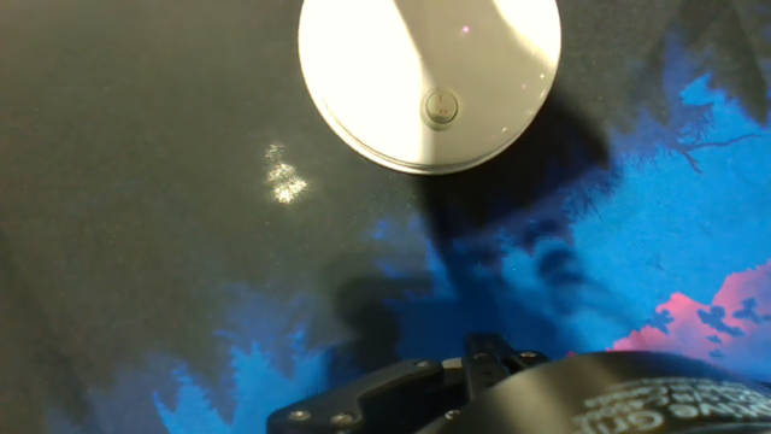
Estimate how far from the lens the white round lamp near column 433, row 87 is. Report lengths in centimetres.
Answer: 28.4
